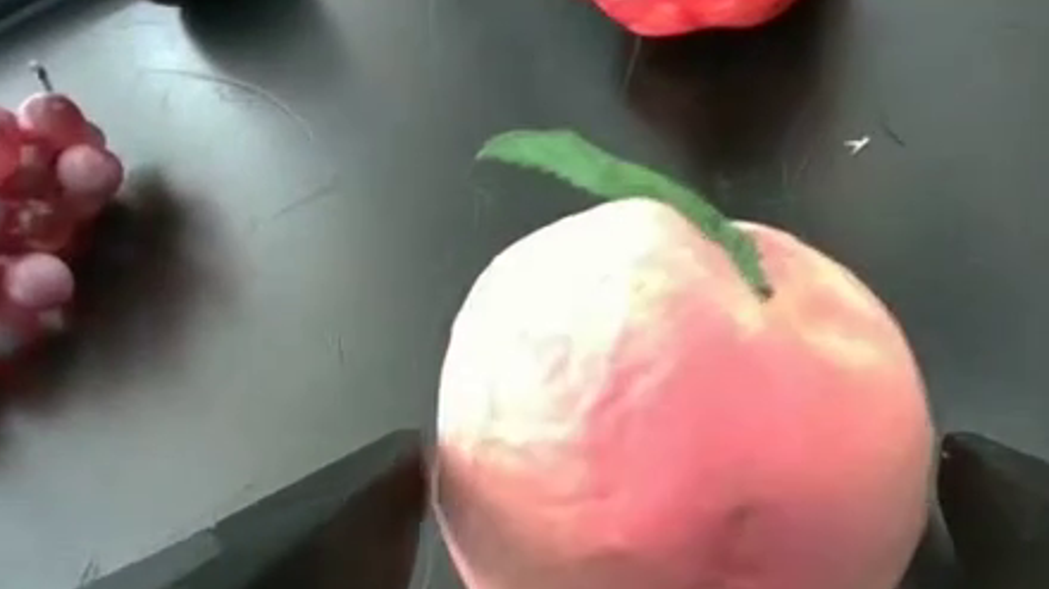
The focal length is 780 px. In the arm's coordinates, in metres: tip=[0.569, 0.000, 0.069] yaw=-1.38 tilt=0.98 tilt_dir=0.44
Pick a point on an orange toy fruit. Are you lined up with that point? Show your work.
Orange toy fruit: at (687, 430)
Where the gripper would land, going straight down: (688, 463)
Error right in the image ≈ 0.006 m
Error up in the image ≈ -0.005 m (measured parallel to the ground, though from here the point appears above the landing spot)
Image right, in the arm's axes = (cos(yaw), sin(yaw)) = (cos(-1.38), sin(-1.38)) = (0.190, -0.982)
Image up, in the arm's axes = (-sin(yaw), cos(yaw)) = (0.982, 0.190)
Move = error right × image right + error up × image up = 0.006 × (0.190, -0.982) + (-0.005) × (0.982, 0.190) = (-0.004, -0.007) m
Goal = tip + move = (0.569, 0.000) + (-0.004, -0.007) = (0.565, -0.007) m
Length of the move = √((-0.004)² + (-0.007)²) = 0.008 m
Lined up (within 0.02 m)? 0.008 < 0.02, so yes
